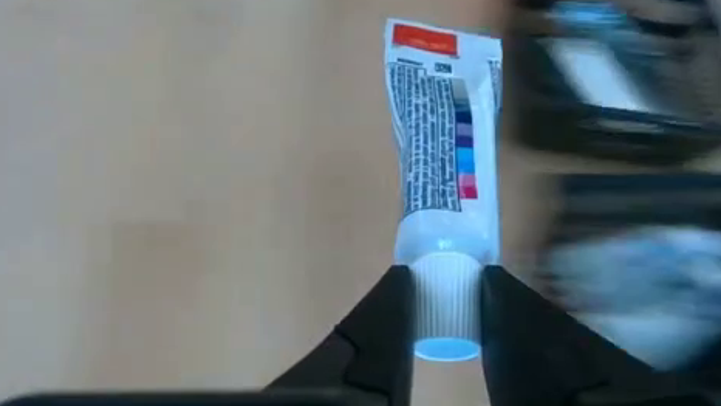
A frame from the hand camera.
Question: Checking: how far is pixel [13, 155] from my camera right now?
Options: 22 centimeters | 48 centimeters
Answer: 22 centimeters

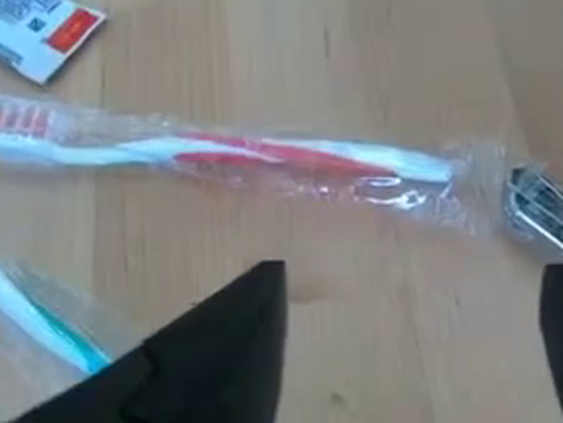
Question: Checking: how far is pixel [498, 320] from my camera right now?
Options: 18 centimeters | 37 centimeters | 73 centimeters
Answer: 18 centimeters

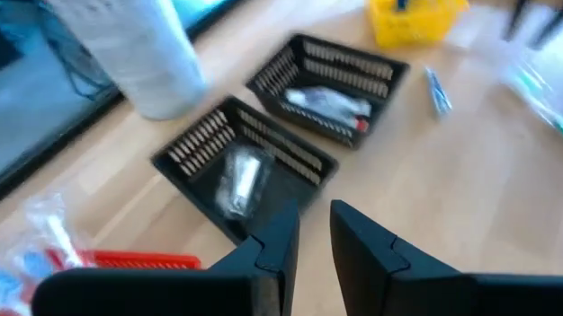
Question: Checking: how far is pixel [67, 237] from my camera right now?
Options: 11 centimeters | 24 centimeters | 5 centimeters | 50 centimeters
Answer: 24 centimeters

